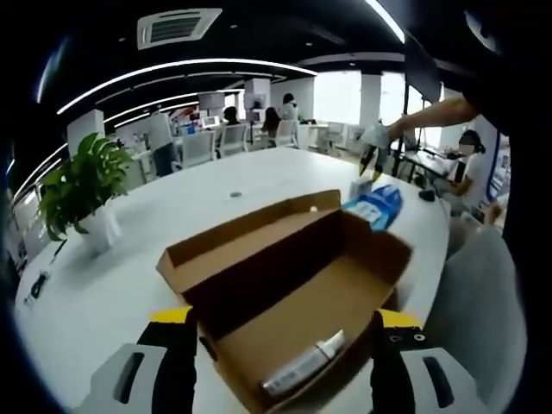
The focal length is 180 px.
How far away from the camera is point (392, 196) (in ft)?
1.55

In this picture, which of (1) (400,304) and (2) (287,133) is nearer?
(1) (400,304)

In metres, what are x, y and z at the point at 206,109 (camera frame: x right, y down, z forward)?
(-1.340, -1.988, 2.414)

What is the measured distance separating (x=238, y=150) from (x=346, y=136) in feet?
10.04

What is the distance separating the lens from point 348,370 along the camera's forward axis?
0.17m

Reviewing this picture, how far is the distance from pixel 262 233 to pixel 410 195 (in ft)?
2.07

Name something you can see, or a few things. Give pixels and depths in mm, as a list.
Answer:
- open shoe box [288, 285]: 290 mm

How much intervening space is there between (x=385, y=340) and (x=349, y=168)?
890 millimetres

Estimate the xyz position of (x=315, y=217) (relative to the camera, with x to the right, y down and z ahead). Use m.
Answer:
(0.050, -0.014, 0.306)

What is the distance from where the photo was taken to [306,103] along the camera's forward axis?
4633 millimetres

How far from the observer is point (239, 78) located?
4384 millimetres

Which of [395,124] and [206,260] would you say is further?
[395,124]

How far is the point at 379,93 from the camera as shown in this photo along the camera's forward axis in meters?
3.18

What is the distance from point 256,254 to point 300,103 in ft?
19.55

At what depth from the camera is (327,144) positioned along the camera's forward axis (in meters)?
4.25

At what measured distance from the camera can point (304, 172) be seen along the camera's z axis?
75.8 cm

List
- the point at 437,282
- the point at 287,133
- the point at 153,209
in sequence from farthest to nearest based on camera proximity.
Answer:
the point at 287,133, the point at 153,209, the point at 437,282

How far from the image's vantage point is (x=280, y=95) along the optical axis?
5.01 meters
